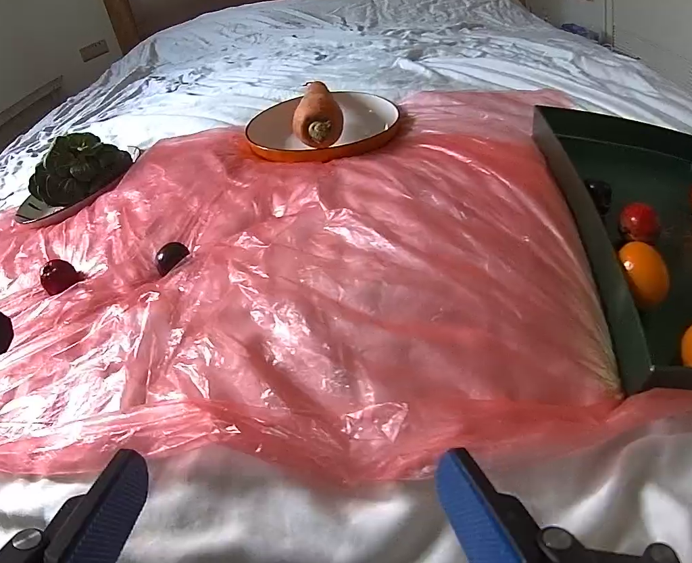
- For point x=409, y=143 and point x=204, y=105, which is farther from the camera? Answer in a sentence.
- When point x=409, y=143 and point x=204, y=105 are compared by camera distance, the farther is point x=204, y=105.
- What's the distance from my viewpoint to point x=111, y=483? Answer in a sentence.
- The range from the camera to point x=111, y=483 is 79 millimeters.
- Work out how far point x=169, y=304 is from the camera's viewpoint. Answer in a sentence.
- Looking through the camera, point x=169, y=304 is about 242 millimeters away.
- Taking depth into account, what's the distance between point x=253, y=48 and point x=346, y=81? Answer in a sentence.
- Going straight from point x=253, y=48 to point x=346, y=81 covers 609 millimeters.
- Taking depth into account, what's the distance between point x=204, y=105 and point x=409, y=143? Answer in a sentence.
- Measured in 3D, the distance from point x=204, y=105 to point x=409, y=143 is 365 millimeters.
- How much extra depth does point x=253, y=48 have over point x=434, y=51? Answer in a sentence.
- Point x=253, y=48 is farther from the camera than point x=434, y=51 by 317 millimeters.
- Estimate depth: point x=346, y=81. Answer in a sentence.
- Point x=346, y=81 is at a depth of 598 millimeters.
